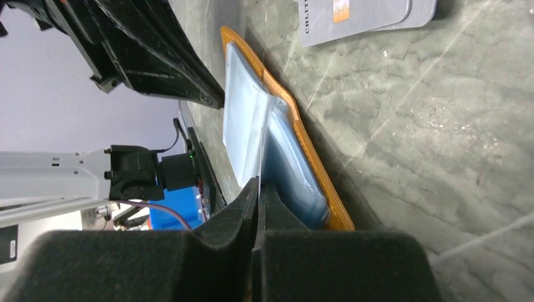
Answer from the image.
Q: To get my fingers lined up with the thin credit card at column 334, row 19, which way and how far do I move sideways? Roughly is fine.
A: 27 millimetres right.
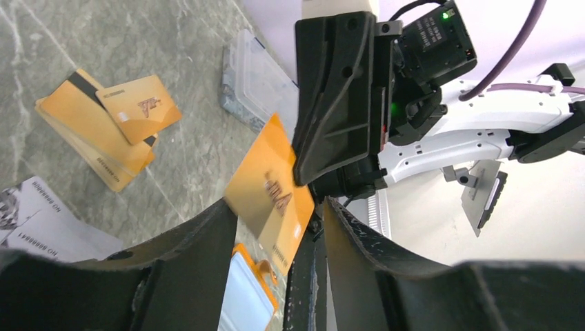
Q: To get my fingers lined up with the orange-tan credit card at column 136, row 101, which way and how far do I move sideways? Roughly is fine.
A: 147 millimetres left.
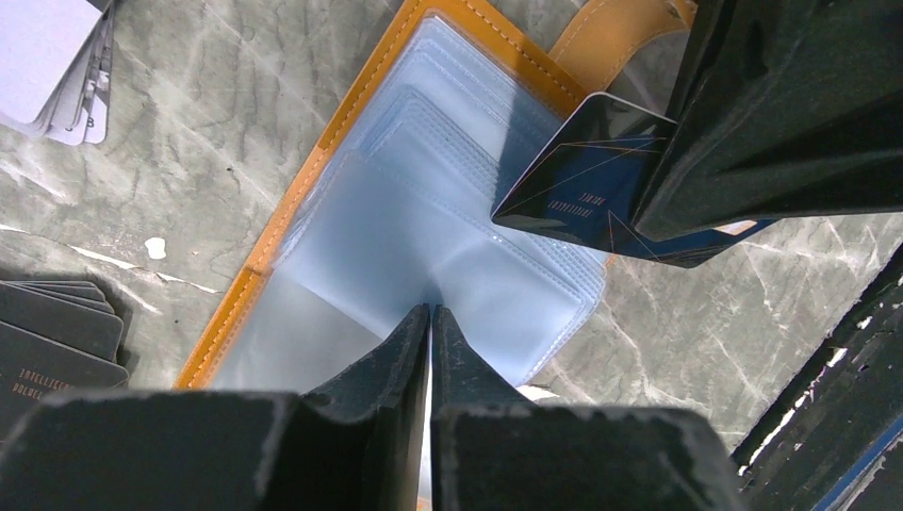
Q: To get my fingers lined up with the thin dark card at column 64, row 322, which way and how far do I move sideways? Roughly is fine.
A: 112 millimetres left.
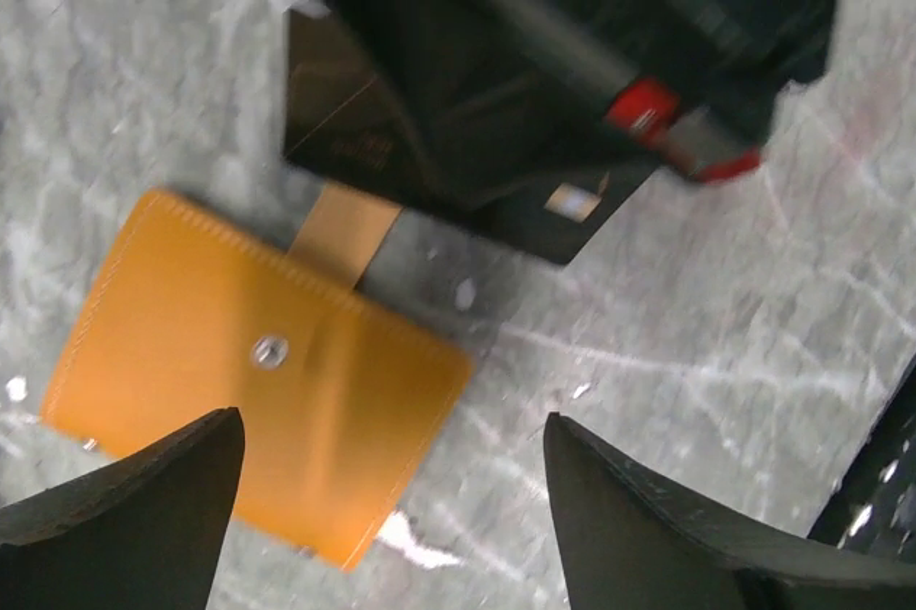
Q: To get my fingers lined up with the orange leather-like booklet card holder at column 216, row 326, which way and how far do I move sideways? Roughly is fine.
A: 50 millimetres left.
